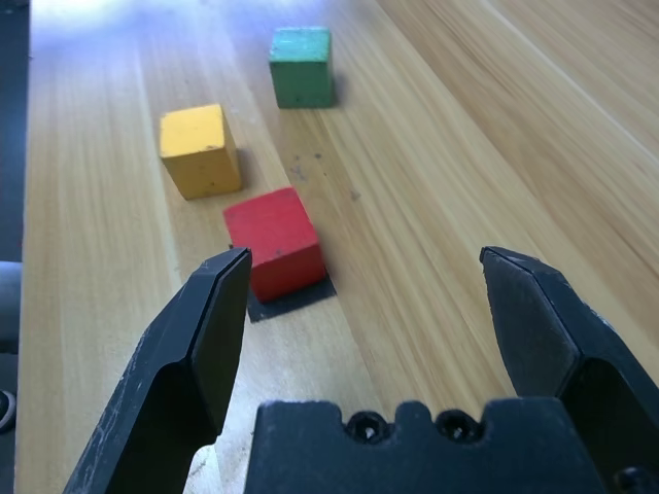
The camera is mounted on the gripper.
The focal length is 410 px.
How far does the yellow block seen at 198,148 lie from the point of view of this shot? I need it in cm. 22.3 cm or so.
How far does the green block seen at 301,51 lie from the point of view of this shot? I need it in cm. 26.0 cm or so.
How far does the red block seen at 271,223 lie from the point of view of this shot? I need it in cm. 19.5 cm or so.
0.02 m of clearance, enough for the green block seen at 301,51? No
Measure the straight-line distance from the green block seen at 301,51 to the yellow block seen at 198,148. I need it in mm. approx 97 mm
